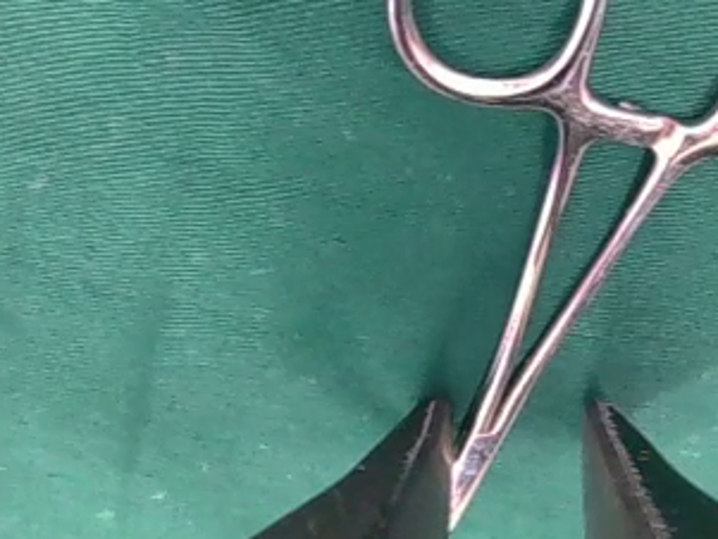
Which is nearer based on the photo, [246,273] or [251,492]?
[246,273]

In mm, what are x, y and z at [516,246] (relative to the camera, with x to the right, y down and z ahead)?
(21, -3, 124)

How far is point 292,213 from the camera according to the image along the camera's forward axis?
12.4cm

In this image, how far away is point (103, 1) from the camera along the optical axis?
0.109m

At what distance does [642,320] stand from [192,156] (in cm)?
6.5

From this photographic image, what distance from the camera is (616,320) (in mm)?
131

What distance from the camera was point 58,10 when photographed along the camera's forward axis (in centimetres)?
11.1

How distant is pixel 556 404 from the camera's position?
0.142 m

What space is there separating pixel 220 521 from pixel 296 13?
0.092 metres

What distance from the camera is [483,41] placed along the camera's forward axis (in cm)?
10.8

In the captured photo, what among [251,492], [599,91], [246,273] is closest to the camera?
[599,91]

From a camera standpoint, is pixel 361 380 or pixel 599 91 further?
pixel 361 380

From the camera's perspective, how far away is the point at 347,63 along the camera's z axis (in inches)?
4.36

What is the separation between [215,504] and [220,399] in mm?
25

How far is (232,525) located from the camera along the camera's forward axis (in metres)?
0.165

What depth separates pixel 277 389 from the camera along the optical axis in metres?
0.144

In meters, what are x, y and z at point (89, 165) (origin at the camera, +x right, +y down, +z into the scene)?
(-0.032, -0.013, 0.122)

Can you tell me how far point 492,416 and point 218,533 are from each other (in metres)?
0.055

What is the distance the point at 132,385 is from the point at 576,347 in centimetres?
6.6

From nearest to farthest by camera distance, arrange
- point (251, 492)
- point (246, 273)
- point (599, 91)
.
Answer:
point (599, 91)
point (246, 273)
point (251, 492)

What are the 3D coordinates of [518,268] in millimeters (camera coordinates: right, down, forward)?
(22, 0, 127)
